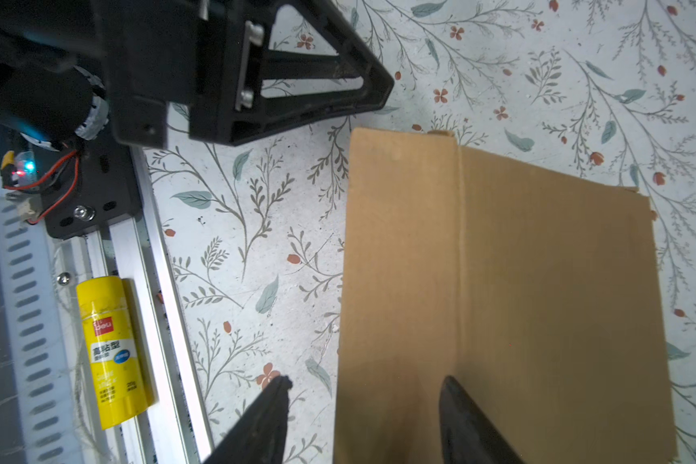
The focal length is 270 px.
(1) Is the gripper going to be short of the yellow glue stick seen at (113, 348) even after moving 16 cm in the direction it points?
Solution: no
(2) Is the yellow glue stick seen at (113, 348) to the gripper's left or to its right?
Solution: left
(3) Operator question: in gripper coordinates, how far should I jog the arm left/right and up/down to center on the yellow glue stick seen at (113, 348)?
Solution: left by 17.5 cm and down by 6.6 cm
